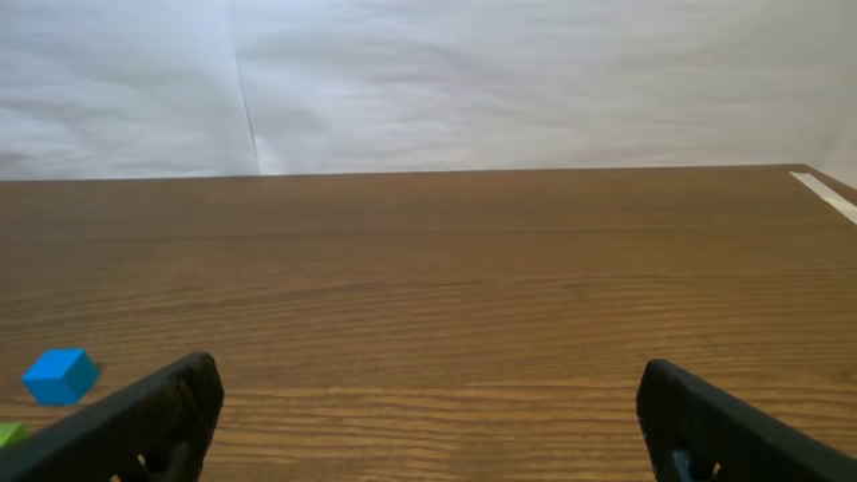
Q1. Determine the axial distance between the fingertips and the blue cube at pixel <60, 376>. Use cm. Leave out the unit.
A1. 13.7

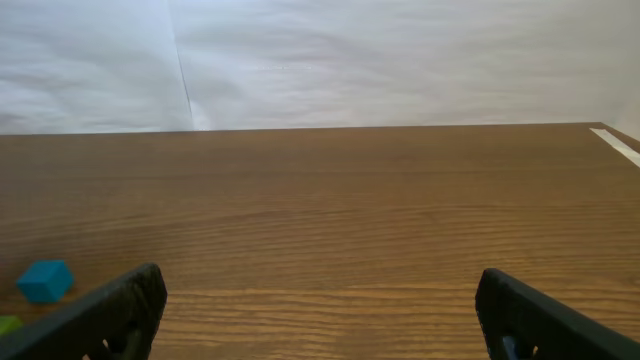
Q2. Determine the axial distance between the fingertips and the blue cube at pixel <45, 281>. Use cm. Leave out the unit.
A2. 13.7

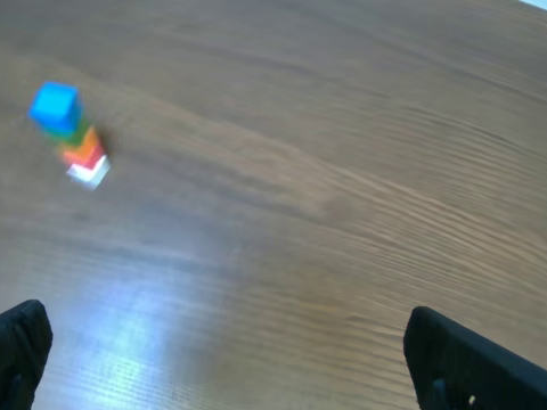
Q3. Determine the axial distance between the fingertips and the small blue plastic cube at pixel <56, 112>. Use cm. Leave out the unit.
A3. 21.2

